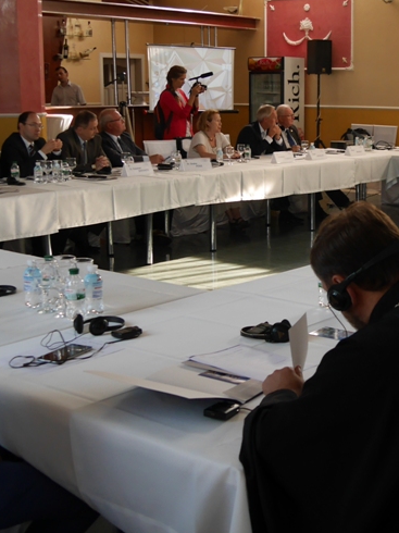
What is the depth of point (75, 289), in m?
2.909
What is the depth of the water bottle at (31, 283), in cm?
312.4
